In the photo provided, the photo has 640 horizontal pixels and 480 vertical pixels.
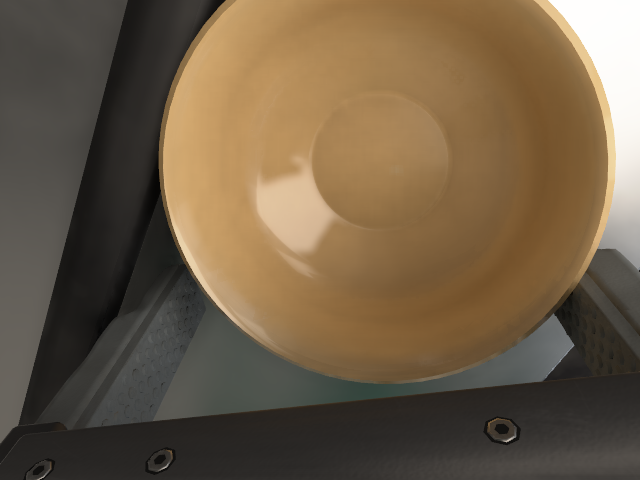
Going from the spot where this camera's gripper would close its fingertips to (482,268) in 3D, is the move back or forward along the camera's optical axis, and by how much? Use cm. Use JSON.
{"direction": "back", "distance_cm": 2.2}

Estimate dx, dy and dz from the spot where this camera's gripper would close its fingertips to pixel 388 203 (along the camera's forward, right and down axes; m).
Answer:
(-0.009, 0.011, -0.020)

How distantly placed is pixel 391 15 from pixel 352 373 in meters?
0.096

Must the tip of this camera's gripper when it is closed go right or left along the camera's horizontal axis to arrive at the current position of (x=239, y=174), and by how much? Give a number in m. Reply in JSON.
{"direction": "left", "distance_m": 0.036}

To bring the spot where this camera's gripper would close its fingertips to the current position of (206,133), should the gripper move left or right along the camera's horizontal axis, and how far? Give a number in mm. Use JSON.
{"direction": "left", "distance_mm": 42}

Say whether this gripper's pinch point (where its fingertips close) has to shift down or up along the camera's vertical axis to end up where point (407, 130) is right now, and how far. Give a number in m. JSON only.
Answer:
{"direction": "up", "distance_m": 0.041}

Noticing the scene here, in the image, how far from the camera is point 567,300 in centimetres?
12.1

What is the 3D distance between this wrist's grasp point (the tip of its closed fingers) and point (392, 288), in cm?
1.7

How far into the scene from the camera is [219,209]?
142mm

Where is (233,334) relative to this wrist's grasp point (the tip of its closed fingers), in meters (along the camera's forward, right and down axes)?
(0.045, -0.049, 0.033)

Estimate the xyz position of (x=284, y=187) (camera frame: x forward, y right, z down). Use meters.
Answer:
(0.155, -0.011, -0.017)

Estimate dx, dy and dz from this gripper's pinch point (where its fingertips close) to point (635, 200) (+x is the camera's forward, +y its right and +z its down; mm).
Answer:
(9, 102, -22)

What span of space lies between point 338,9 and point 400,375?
0.097 meters

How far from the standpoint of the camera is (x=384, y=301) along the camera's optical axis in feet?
0.504

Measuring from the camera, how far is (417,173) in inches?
5.91

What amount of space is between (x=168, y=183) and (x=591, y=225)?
0.102 metres

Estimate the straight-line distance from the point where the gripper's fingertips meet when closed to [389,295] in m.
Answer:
0.018

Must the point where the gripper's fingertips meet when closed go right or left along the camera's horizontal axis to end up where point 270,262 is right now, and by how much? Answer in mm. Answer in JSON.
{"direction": "left", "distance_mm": 27}

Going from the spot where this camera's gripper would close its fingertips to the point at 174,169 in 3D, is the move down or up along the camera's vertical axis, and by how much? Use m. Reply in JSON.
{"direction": "up", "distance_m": 0.026}

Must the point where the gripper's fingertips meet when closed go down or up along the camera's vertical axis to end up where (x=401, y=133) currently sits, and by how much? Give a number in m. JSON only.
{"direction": "up", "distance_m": 0.041}
